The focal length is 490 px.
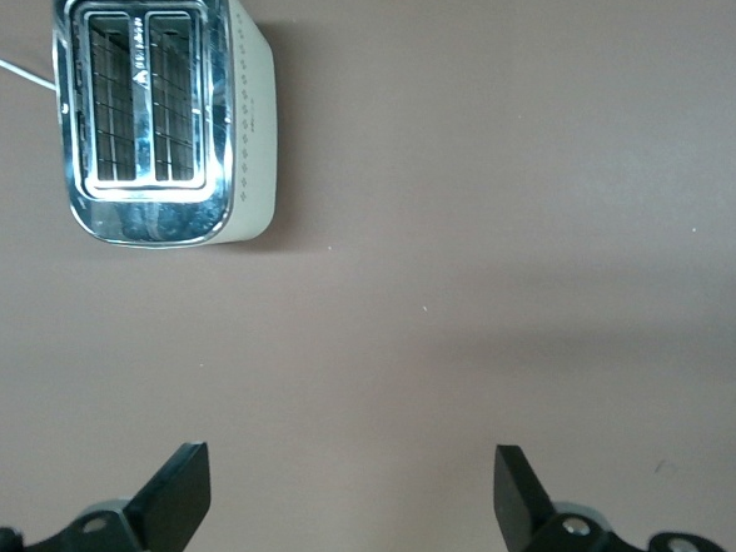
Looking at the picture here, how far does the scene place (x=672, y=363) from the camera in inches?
23.50

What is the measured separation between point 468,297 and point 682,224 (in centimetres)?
27.4

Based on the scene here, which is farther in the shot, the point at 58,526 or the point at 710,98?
the point at 58,526

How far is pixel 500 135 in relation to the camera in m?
0.580

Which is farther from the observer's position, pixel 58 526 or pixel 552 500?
pixel 58 526

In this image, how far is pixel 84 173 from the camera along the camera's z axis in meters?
0.445

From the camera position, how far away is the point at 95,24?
44.3 centimetres

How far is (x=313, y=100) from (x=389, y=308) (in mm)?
268

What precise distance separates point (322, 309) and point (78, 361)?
0.330 meters

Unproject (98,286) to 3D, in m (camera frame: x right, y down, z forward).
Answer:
(-0.345, 0.013, 0.626)

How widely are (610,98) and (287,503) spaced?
25.80 inches

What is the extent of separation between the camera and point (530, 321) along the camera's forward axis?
1.971 feet

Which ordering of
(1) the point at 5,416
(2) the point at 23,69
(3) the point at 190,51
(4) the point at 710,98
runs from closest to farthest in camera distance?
(3) the point at 190,51
(4) the point at 710,98
(2) the point at 23,69
(1) the point at 5,416

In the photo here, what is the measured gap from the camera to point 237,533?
65.3 cm

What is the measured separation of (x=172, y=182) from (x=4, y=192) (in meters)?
0.332

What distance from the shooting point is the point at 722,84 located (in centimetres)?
56.0

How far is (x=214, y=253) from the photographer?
61.4cm

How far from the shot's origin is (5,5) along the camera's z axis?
595mm

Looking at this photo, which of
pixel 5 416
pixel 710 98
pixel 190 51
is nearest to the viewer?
pixel 190 51

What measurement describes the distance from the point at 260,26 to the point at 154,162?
24.4 cm

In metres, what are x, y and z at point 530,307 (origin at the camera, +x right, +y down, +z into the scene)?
(0.202, 0.039, 0.599)

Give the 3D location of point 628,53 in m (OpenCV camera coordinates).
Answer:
(0.305, -0.261, 0.562)

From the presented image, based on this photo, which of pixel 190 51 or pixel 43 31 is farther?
pixel 43 31
